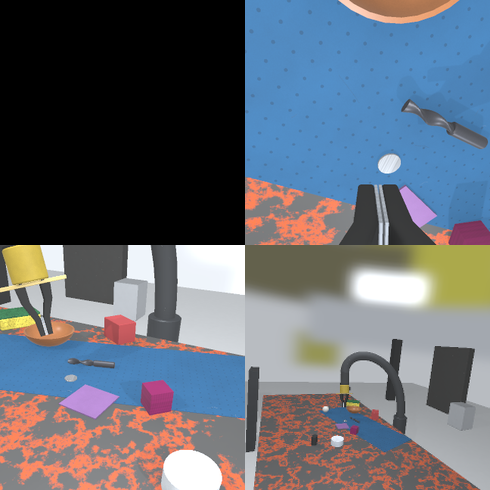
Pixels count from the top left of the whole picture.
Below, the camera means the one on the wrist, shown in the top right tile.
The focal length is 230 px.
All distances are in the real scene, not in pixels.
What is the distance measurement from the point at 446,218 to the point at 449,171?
0.235ft

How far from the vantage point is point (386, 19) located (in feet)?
0.393

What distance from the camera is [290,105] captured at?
160 millimetres

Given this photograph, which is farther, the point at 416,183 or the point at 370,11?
the point at 416,183

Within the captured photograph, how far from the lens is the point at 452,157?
8.55 inches

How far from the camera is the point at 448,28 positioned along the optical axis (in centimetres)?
15.9

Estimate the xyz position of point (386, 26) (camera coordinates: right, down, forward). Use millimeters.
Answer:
(12, -64, 149)

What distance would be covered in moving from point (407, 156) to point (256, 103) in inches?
5.20

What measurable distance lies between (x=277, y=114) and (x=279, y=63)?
37 millimetres

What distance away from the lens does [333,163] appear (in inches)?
7.55

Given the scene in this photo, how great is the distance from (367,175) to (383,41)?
0.380ft

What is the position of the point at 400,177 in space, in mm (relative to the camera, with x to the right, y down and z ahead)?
(31, 52, 215)

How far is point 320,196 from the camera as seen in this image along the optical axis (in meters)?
0.207

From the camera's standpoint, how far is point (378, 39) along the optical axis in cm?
15.2

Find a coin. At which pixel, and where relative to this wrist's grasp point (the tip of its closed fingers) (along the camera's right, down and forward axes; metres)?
(388,163), offset (0.014, -0.005, 0.082)

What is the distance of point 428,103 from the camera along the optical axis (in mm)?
184
